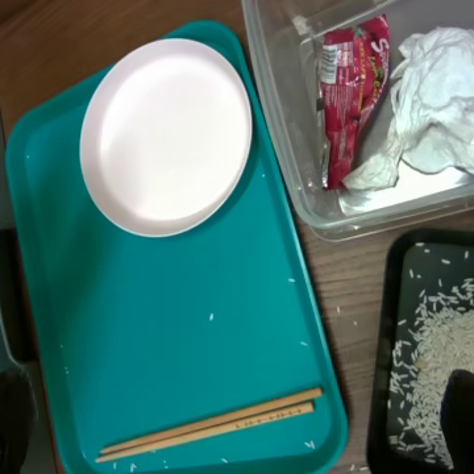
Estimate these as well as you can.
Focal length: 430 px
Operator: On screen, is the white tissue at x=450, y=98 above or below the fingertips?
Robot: above
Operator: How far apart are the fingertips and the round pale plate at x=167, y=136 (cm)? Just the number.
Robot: 35.3
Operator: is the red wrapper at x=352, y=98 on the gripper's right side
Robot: yep
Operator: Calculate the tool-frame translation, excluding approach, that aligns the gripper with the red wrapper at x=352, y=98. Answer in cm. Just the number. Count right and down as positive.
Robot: [8.8, -3.1]
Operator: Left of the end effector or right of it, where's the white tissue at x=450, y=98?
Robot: right
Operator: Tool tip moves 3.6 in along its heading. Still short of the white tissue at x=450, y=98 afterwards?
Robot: yep
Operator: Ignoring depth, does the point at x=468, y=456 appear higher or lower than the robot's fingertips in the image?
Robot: lower
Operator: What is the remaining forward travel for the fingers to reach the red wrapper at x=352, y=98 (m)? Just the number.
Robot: 0.272
